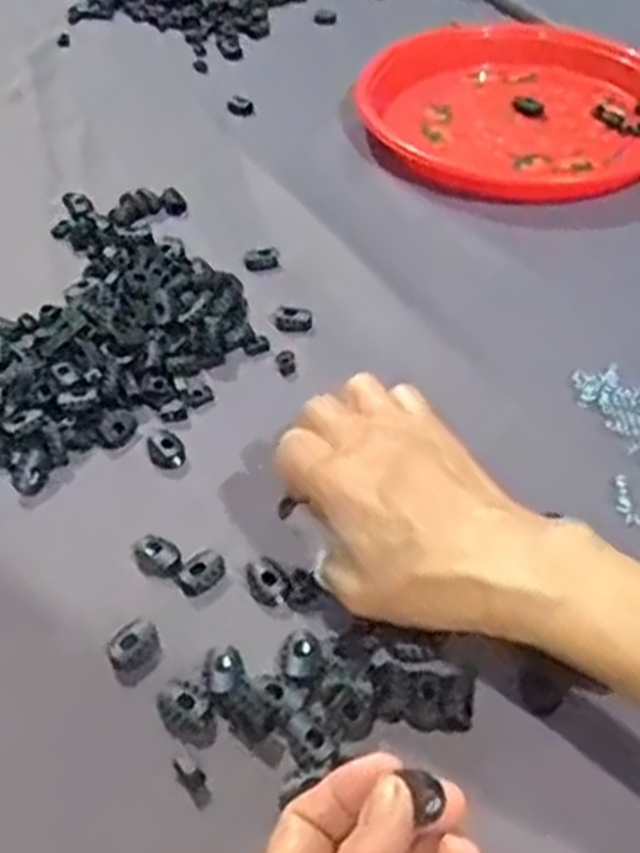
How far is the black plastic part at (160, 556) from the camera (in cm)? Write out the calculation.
Edge pixels: (133, 556), (181, 556)
Physical span ≈ 2.2 cm
Span in the image = 181 − 133 = 48 px
Focal length ≈ 950 px
Depth = focal length × physical span ÷ span in the image = 950 × 2.2 ÷ 48 = 43.5 cm
